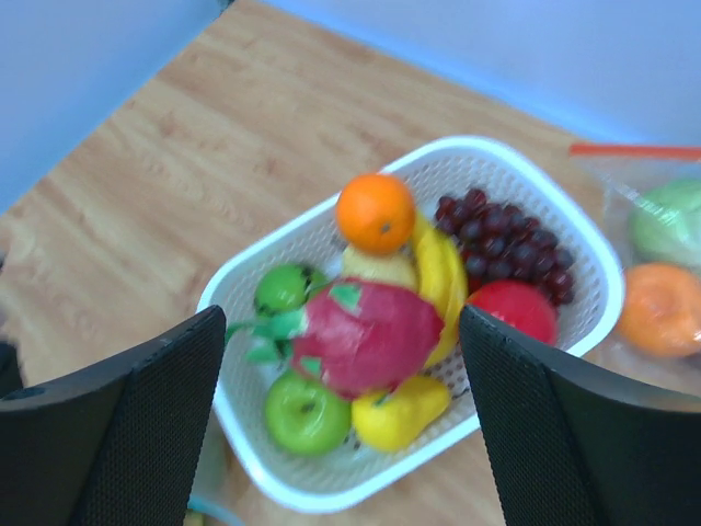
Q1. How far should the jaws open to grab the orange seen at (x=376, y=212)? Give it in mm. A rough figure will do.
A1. roughly 71 mm

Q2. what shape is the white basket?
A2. it's a long oval with rounded ends.

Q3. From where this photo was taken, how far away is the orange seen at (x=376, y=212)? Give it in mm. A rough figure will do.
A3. roughly 364 mm

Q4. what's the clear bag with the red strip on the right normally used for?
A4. it's normally used for storing food or other small things.

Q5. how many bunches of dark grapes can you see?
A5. just one bunch

